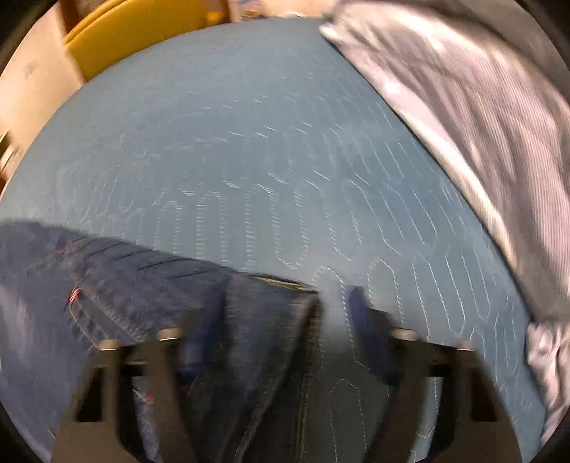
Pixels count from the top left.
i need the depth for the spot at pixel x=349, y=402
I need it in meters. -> 0.088 meters
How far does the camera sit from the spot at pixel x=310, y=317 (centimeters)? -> 10.8 centimeters
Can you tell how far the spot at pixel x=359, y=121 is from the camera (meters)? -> 0.189 meters
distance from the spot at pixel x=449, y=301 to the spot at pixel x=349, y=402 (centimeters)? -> 8.8 centimeters
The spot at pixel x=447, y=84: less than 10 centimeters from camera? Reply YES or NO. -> NO
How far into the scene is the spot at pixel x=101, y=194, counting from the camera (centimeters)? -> 15.8 centimeters
